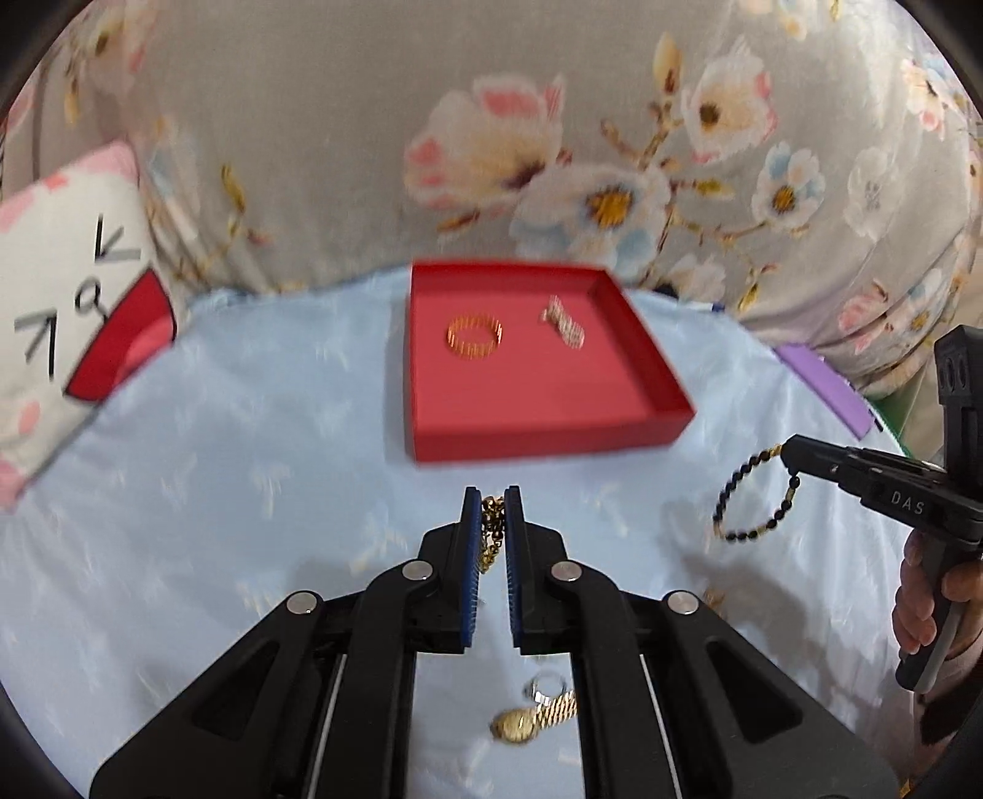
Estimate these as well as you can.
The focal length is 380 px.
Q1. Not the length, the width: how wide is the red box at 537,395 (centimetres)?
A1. 25.3 centimetres wide.

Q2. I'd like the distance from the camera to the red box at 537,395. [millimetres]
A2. It's 355 millimetres away.

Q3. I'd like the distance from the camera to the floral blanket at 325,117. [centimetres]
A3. 29.4 centimetres.

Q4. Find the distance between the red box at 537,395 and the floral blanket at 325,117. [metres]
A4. They're about 0.378 metres apart.

